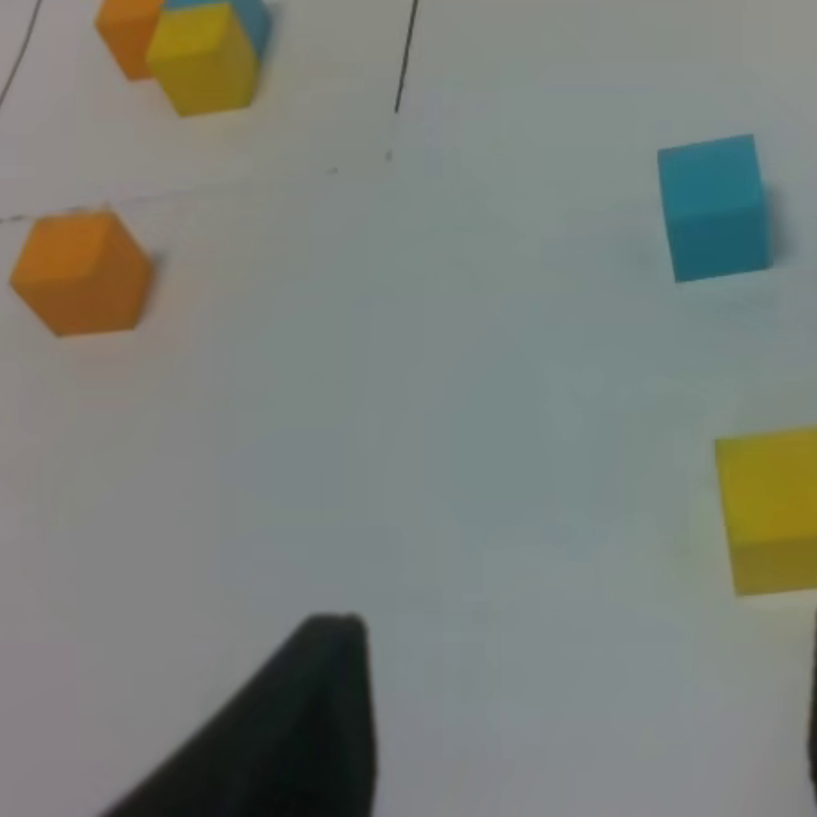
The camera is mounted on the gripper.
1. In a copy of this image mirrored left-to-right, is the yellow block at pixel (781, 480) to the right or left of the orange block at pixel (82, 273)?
Left.
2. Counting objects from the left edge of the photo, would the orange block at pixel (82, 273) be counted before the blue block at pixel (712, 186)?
Yes.
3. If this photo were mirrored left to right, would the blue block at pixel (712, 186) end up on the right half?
No.
